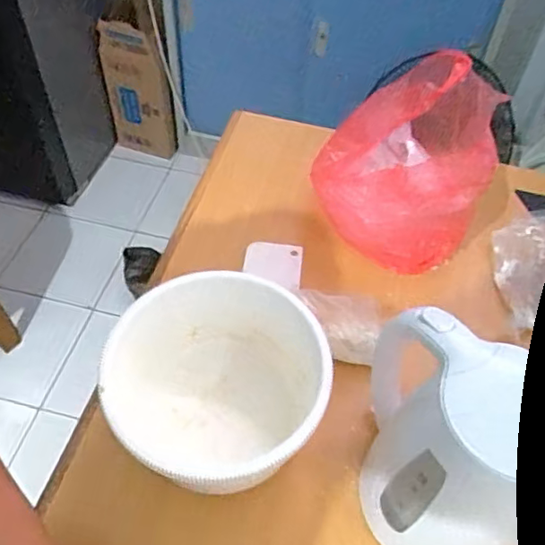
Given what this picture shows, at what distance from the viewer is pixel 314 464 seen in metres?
0.592

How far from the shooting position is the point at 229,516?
0.559 m

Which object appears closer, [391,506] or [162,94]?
[391,506]

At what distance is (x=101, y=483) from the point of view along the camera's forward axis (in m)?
0.566

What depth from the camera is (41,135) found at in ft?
5.541

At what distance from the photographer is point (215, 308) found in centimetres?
60.5

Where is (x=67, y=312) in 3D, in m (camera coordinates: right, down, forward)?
(-0.580, 0.113, 1.608)

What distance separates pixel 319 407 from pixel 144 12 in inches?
70.13

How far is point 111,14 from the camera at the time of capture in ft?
6.591

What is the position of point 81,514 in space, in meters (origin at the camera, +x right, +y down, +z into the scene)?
(-0.186, 0.235, 0.551)

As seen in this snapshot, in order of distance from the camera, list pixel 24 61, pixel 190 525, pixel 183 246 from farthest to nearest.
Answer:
pixel 24 61 → pixel 183 246 → pixel 190 525

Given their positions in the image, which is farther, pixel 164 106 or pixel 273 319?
pixel 164 106

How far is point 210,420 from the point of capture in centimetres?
60.9

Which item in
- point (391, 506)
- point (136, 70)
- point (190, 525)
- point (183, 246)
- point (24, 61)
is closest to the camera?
point (391, 506)

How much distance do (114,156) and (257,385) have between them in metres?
1.671

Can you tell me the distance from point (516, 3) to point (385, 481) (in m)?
2.013

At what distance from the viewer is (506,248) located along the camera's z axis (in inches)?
31.43

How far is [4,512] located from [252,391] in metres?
0.293

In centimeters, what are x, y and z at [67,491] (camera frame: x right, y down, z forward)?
(-20.2, 21.6, 55.9)

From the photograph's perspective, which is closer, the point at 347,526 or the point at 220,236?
the point at 347,526

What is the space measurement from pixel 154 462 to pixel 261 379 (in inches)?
7.14

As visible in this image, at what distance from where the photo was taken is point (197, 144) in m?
2.024

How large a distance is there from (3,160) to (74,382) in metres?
0.755
